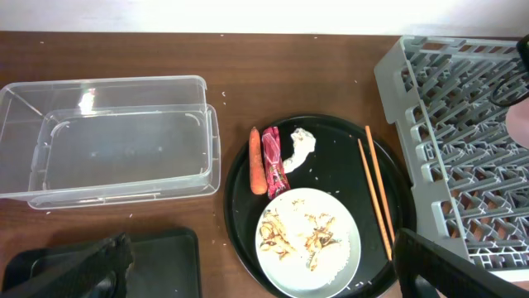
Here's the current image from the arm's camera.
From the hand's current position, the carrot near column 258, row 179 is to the left.
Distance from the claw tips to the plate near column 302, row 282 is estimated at 0.41 m.
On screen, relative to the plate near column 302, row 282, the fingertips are higher.
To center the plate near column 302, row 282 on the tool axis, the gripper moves 0.06 m right and 0.33 m down.
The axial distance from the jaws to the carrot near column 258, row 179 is 0.34 m.
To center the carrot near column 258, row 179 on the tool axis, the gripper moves 0.01 m left and 0.19 m down.
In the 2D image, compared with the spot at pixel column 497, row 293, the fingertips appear higher.
